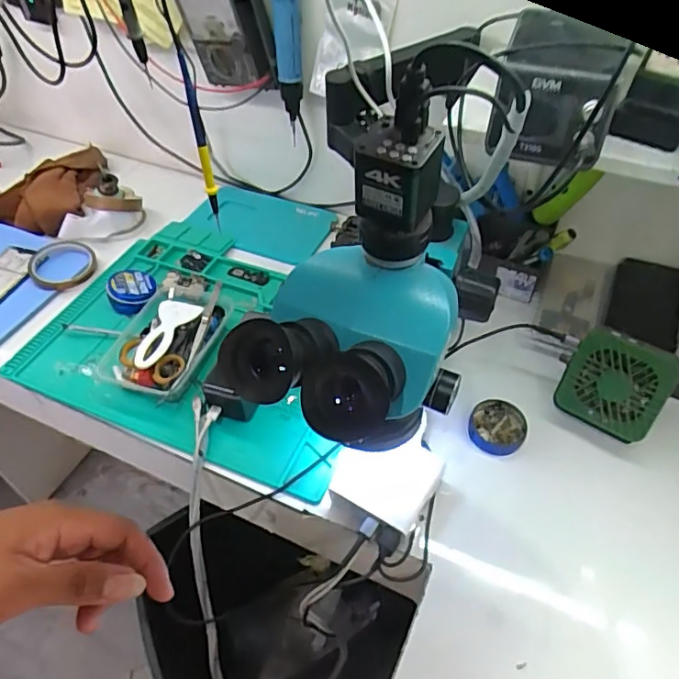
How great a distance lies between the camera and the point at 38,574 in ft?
0.990

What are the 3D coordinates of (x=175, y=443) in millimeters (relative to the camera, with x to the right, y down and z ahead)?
(-187, 119, 621)

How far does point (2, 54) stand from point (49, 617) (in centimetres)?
115.6

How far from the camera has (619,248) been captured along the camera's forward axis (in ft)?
2.507

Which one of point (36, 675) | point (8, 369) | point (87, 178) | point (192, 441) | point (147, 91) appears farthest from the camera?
point (36, 675)

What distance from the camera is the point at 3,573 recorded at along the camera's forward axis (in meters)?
0.293

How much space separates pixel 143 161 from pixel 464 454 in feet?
2.503

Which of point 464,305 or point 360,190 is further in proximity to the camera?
point 464,305

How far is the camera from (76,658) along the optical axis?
46.86 inches

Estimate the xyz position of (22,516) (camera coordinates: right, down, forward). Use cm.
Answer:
(-18.5, 10.3, 31.6)

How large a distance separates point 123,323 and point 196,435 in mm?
226

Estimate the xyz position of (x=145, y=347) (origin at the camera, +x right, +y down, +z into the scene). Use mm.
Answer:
(-233, 9, 652)

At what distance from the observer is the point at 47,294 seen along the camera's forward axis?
76.2 centimetres

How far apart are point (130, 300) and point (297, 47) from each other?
0.416 m

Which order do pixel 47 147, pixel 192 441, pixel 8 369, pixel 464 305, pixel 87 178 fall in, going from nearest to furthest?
pixel 464 305 < pixel 192 441 < pixel 8 369 < pixel 87 178 < pixel 47 147

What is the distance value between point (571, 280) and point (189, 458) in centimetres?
52.9

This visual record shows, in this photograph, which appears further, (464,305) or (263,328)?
(464,305)

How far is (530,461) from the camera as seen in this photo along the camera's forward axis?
0.595 meters

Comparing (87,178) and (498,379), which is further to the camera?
(87,178)

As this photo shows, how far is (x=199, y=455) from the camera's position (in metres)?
0.595

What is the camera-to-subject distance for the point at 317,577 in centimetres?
117.8

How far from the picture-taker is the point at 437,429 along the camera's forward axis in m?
0.608

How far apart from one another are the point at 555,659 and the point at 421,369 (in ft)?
1.004
